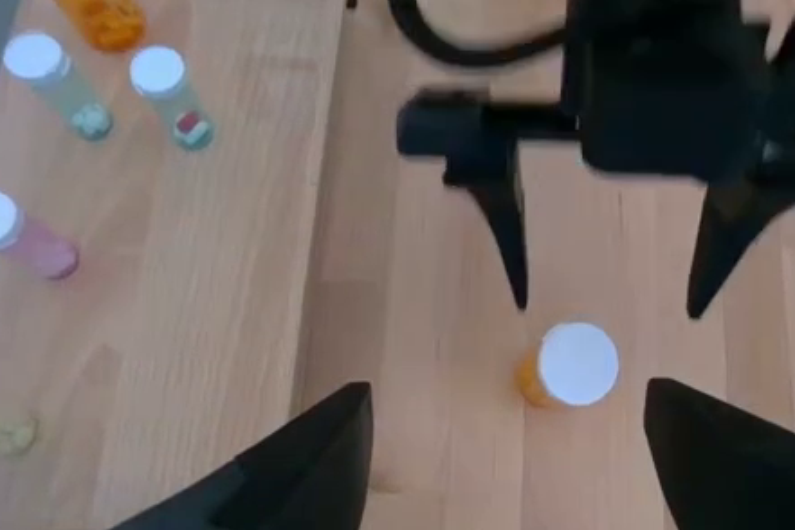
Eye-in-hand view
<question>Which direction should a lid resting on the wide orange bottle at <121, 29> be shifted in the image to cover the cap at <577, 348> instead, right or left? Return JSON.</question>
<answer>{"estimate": "right"}</answer>
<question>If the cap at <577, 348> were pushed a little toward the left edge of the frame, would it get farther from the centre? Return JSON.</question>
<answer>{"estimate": "no"}</answer>
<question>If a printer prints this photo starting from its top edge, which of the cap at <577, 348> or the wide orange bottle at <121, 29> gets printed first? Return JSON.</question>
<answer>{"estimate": "the wide orange bottle"}</answer>
